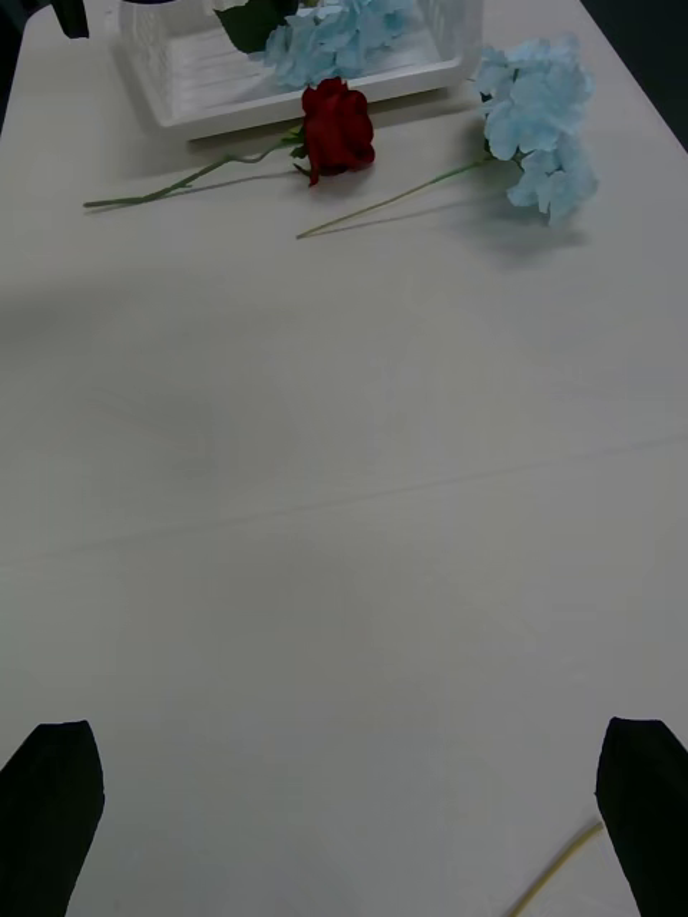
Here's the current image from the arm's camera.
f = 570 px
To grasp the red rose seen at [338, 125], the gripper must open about 7 cm.
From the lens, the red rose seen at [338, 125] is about 53 cm away.
